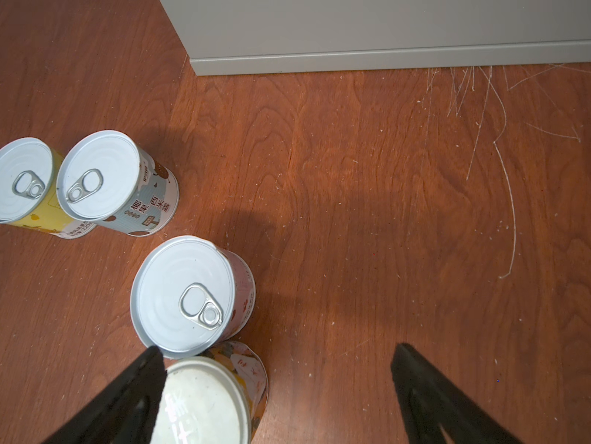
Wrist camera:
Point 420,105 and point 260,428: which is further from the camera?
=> Point 420,105.
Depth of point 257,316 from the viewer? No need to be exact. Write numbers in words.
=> Two hundred fifteen millimetres.
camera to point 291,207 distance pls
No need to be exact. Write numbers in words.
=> Two hundred thirty-seven millimetres.
